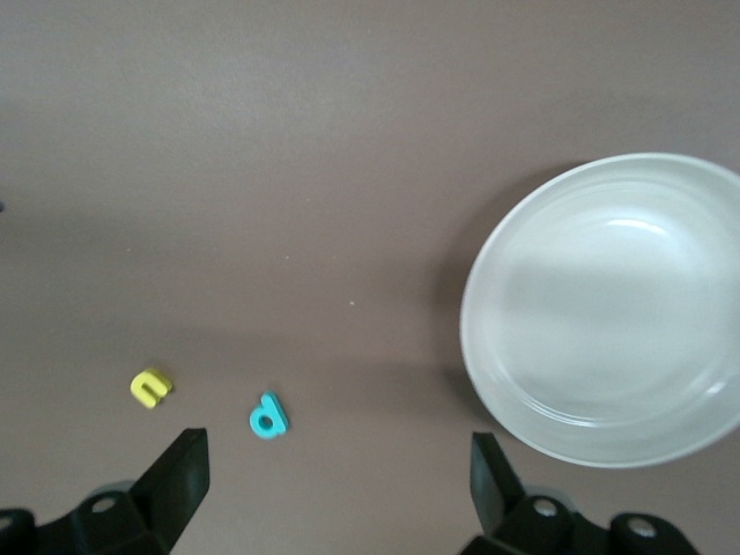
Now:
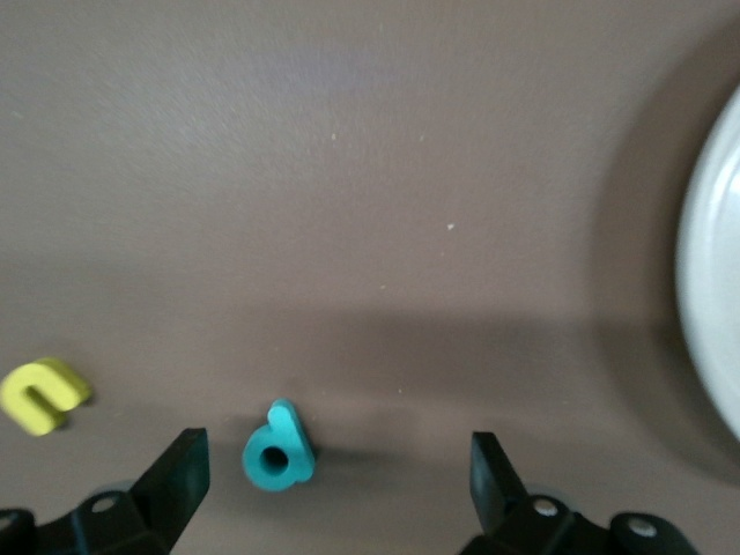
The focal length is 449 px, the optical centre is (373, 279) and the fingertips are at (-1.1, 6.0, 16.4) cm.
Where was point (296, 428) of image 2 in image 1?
[276, 407]
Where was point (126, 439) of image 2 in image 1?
[192, 410]
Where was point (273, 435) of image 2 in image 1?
[264, 410]
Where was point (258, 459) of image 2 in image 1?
[257, 422]
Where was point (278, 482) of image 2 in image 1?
[268, 434]
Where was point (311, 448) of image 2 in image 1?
[285, 416]
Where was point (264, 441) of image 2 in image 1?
[259, 412]
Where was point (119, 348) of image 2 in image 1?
[185, 363]
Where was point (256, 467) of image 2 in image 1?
[257, 426]
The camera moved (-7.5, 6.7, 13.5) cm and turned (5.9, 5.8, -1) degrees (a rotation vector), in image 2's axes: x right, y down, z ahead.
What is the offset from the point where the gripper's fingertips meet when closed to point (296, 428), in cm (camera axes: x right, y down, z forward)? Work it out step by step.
Same point in image 1: (276, 407)
Lens distortion: small
Corrected for the turn = (276, 407) rotated by (-5.9, -5.8, 1) degrees = (220, 461)
Disparity in x = 220 - 296 = -76 px
Pixels from centre = 220 - 373 = -153 px
Depth = (focal length * move right - pixels from centre * move ahead) / disparity = (449 * (-7.5) - (-153) * 13.5) / (-76) = (-3367.5 - (-2065.5)) / (-76) = -1302 / (-76) = 17.1 cm
Right of the camera = (x - centre x) * depth / focal length = (296 - 373) * 17.1 / 449 = -2.9 cm
Down from the camera = (y - centre y) * depth / focal length = (428 - 279) * 17.1 / 449 = 5.7 cm
From the fingertips = (right, down, depth) - fingertips = (-2.9, 5.7, 17.1) - (-1.1, 6.0, 16.4) = (-1.8, -0.3, 0.7) cm
Would closing now pinch that exact spot? maybe
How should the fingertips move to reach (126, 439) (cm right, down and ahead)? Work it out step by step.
Same point in image 1: (192, 410)
Lens distortion: small
Corrected for the turn = (192, 410) rotated by (-5.9, -5.8, 1) degrees = (126, 466)
Disparity in y = 466 - 439 = 27 px
Pixels from centre = 466 - 279 = 187 px
Depth = (focal length * move down - pixels from centre * move ahead) / disparity = (449 * 6.7 - 187 * 13.5) / 27 = (3008.3 - 2524.5) / 27 = 483.8 / 27 = 17.9 cm
Right of the camera ≈ -10.0 cm
Down from the camera ≈ 6.5 cm
From the fingertips = (right, down, depth) - fingertips = (-10.0, 6.5, 17.9) - (-1.1, 6.0, 16.4) = (-8.9, 0.5, 1.5) cm
Would closing now pinch that exact spot? no
